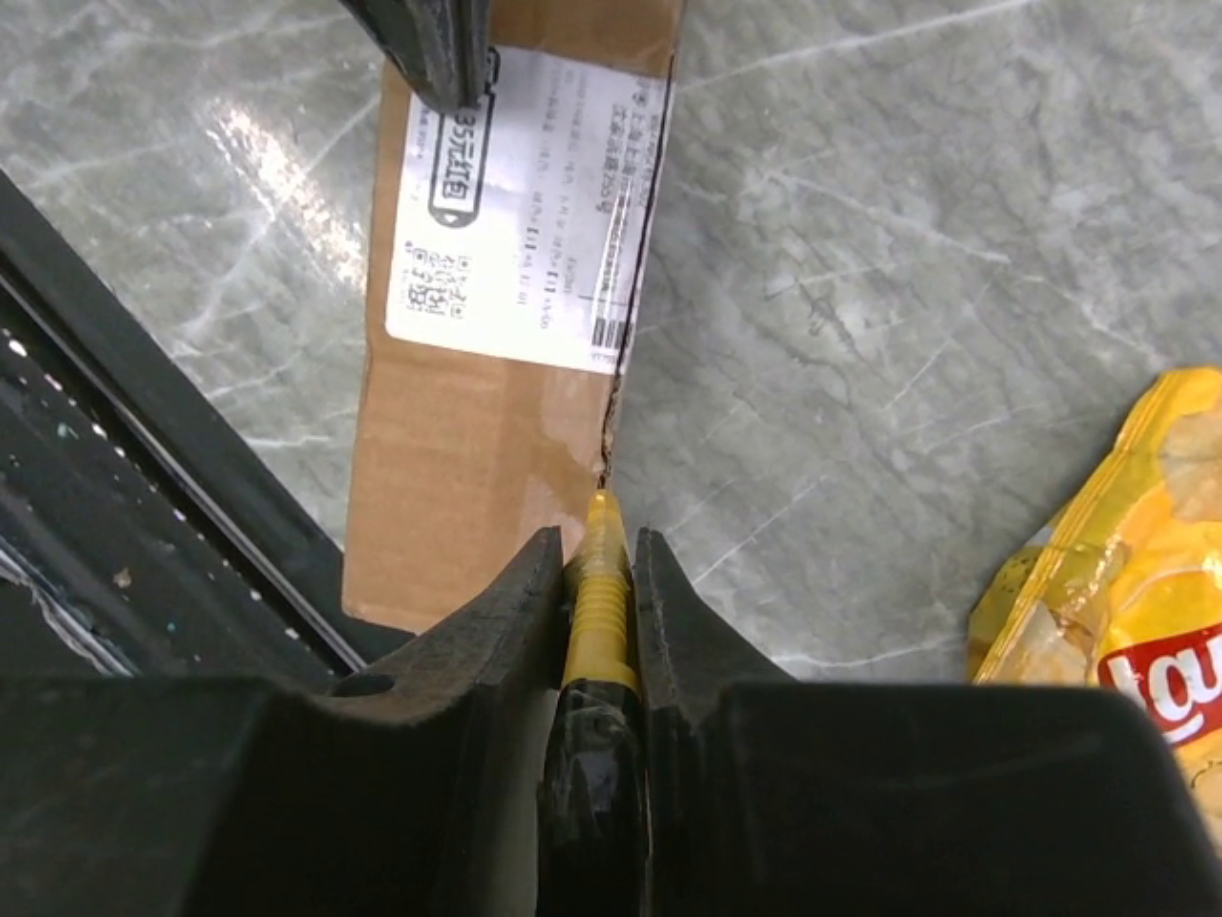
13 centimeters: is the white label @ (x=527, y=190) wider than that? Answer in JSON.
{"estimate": false}

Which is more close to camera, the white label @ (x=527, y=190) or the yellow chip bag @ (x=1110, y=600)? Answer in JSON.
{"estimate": "white label"}

